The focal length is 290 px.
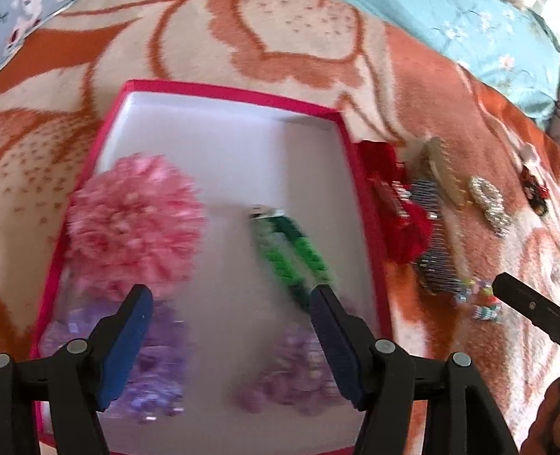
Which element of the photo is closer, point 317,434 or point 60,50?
point 317,434

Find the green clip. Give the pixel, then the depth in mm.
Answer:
(291, 249), 194 mm

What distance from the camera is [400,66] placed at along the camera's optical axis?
405mm

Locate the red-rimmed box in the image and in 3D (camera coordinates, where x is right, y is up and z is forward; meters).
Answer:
(364, 198), at (0.068, 0.023, 0.224)

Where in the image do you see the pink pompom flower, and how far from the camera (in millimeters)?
(136, 216), 138 millimeters

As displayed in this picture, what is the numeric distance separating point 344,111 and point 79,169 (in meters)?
0.290

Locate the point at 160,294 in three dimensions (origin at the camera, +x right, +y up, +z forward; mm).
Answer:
(-60, -35, 134)

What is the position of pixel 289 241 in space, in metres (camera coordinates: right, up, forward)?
(0.007, -0.010, 0.196)

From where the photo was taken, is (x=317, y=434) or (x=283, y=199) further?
(x=283, y=199)

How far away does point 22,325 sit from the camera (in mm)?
117

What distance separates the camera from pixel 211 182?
0.214 m

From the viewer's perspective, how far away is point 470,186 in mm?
327

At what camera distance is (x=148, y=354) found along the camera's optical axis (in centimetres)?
11.9

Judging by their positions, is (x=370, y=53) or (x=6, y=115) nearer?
(x=6, y=115)

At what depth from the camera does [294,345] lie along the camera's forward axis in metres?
0.155

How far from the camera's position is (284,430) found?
14.4 cm

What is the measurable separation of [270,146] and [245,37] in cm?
19.3

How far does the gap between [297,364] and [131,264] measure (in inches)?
4.17

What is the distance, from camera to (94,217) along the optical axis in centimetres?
13.3

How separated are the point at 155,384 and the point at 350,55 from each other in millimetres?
461
